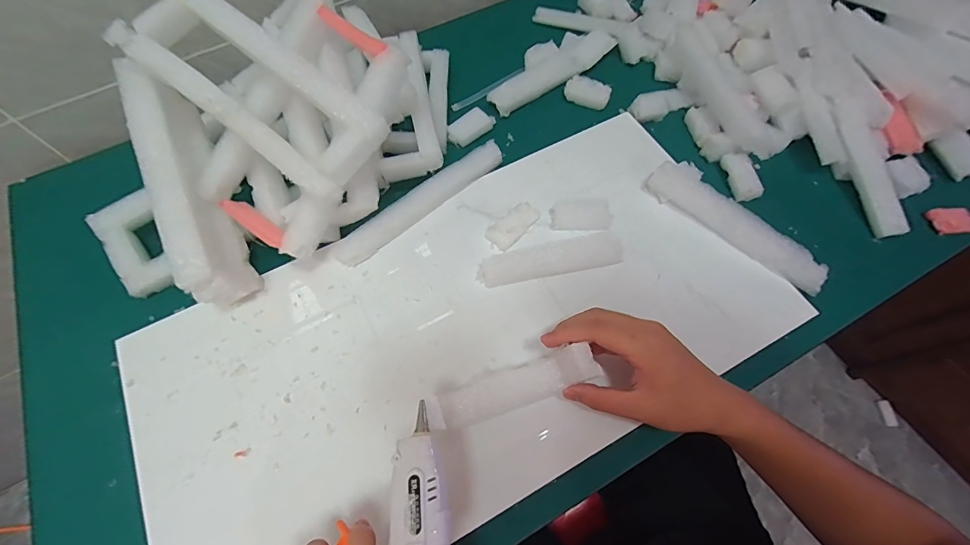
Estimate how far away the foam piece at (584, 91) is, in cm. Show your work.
Edges: (565, 84), (609, 100)
Physical size: about 5.9 cm
Size in the image = sqrt((609 - 565)^2 + (100 - 84)^2) = 47 px
Focal length: about 420 px
Distance = focal length * physical size / size in the image = 420 * 5.9 / 47 = 52.7 cm
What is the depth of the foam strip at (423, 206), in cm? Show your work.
Edges: (337, 261), (499, 147)
Physical size: about 21.4 cm
Size in the image = sqrt((499 - 337)^2 + (261 - 147)^2) = 198 px
Distance = focal length * physical size / size in the image = 420 * 21.4 / 198 = 45.4 cm
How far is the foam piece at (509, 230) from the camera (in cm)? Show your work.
Edges: (492, 244), (533, 207)
Physical size: about 5.8 cm
Size in the image = sqrt((533 - 492)^2 + (244 - 207)^2) = 55 px
Distance = focal length * physical size / size in the image = 420 * 5.8 / 55 = 44.3 cm
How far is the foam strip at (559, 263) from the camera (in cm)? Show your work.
Edges: (477, 272), (621, 244)
Physical size: about 14.7 cm
Size in the image = sqrt((621 - 477)^2 + (272 - 244)^2) = 147 px
Distance = focal length * physical size / size in the image = 420 * 14.7 / 147 = 42.0 cm
